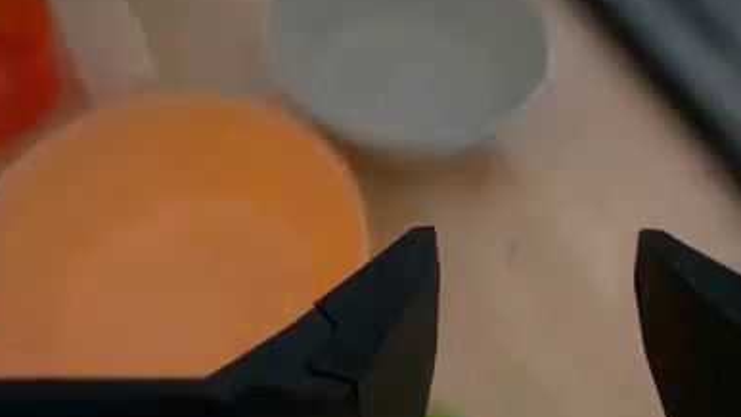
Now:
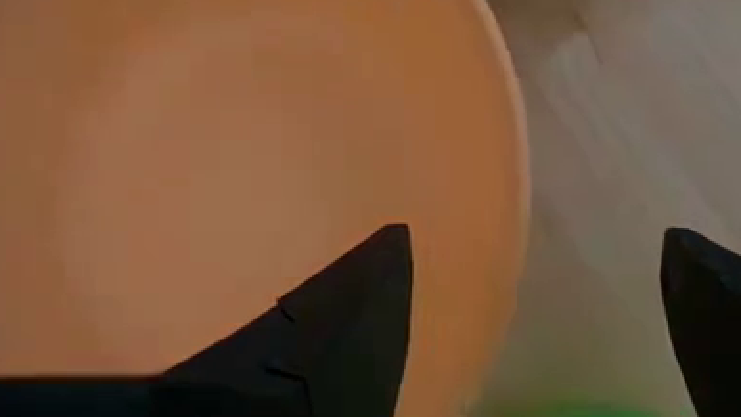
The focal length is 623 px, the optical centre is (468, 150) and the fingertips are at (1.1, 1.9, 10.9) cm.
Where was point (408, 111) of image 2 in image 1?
[306, 262]
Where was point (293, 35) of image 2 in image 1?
[244, 215]
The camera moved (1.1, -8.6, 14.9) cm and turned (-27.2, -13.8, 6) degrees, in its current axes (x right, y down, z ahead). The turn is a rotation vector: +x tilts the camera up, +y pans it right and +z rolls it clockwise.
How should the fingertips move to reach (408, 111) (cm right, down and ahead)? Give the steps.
Match in image 1: (306, 262)
Lens distortion: small
Corrected for the turn = (306, 262) rotated by (27.2, 13.8, -6) degrees = (457, -32)
Parallax in y = -32 - 111 = -143 px
Pixels from centre = -32 - 150 = -182 px
Depth = (focal length × move down - pixels from centre × move ahead) / parallax = (623 × (-8.6) - (-182) × 14.9) / (-143) = (-5357.8 - (-2711.8)) / (-143) = -2646 / (-143) = 18.5 cm
Right of the camera = (x - centre x) × depth / focal length = (408 - 468) × 18.5 / 623 = -1.8 cm
Down from the camera = (y - centre y) × depth / focal length = (111 - 150) × 18.5 / 623 = -1.2 cm
From the fingertips = (right, down, depth) - fingertips = (-1.8, -1.2, 18.5) - (1.1, 1.9, 10.9) = (-2.9, -3.1, 7.6) cm
Is that point where the fingertips would close? no
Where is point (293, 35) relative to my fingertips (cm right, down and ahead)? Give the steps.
Match in image 1: (244, 215)
Lens distortion: small
Corrected for the turn = (244, 215) rotated by (27.2, 13.8, -6) degrees = (389, -72)
Parallax in y = -72 - 35 = -107 px
Pixels from centre = -72 - 150 = -222 px
Depth = (focal length × move down - pixels from centre × move ahead) / parallax = (623 × (-8.6) - (-222) × 14.9) / (-107) = (-5357.8 - (-3307.8)) / (-107) = -2050 / (-107) = 19.2 cm
Right of the camera = (x - centre x) × depth / focal length = (293 - 468) × 19.2 / 623 = -5.4 cm
Down from the camera = (y - centre y) × depth / focal length = (35 - 150) × 19.2 / 623 = -3.5 cm
From the fingertips = (right, down, depth) - fingertips = (-5.4, -3.5, 19.2) - (1.1, 1.9, 10.9) = (-6.5, -5.4, 8.3) cm
Is that point where the fingertips would close? no
